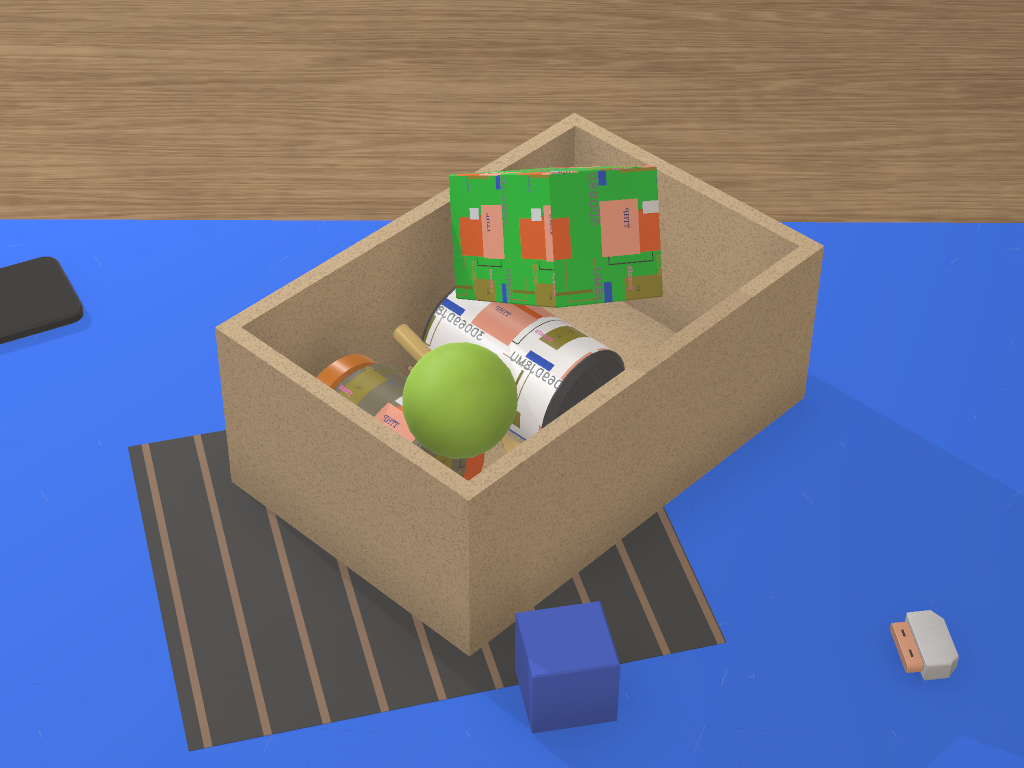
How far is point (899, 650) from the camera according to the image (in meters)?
1.172

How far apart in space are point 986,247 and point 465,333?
0.401m

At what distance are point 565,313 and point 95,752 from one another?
0.444m

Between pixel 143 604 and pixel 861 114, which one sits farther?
pixel 861 114

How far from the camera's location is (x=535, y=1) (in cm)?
285.7

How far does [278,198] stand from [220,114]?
0.641 feet

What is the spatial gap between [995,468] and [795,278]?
0.573 ft

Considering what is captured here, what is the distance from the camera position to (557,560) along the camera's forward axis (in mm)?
1197

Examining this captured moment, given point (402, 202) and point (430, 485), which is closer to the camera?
point (430, 485)

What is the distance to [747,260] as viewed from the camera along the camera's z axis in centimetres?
129.8

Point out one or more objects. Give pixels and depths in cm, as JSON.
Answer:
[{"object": "plug", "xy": [925, 645], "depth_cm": 116.6}]

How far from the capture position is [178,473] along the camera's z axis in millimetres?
1281

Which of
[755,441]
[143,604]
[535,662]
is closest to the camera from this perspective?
[535,662]

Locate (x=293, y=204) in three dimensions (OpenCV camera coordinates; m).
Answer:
(-0.257, -0.211, 2.508)

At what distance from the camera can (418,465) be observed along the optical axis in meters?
1.114

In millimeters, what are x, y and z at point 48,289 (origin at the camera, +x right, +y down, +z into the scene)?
(-305, -62, 1401)

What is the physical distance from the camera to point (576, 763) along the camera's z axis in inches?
44.05

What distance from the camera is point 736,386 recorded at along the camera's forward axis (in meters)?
1.261
